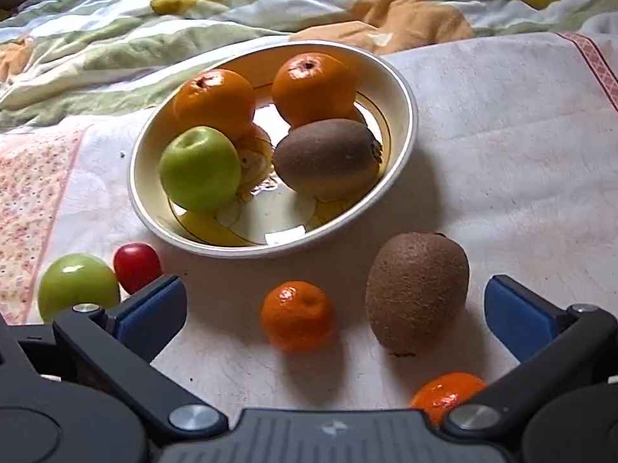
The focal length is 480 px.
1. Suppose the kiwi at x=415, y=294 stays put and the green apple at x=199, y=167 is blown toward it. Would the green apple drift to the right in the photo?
yes
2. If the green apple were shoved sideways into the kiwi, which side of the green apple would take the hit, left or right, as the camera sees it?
right
